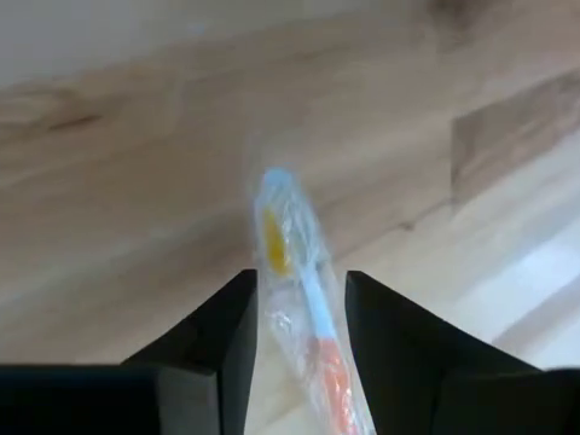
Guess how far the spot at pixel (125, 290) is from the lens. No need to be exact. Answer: 100 mm
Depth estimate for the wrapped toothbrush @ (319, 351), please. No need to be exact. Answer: 147 mm
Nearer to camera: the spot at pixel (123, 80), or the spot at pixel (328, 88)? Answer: the spot at pixel (123, 80)
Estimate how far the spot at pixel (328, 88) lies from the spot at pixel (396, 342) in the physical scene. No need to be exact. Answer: 74 mm
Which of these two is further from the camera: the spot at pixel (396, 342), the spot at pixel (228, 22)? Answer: the spot at pixel (228, 22)
